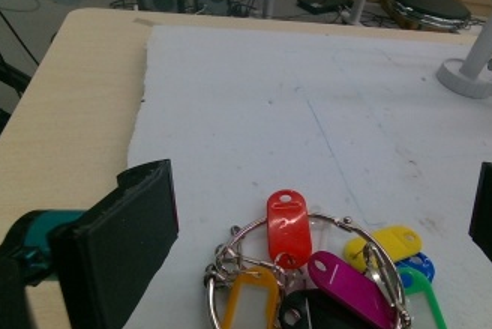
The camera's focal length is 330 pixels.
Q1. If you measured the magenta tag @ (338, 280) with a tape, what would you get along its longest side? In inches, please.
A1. 1.7 inches.

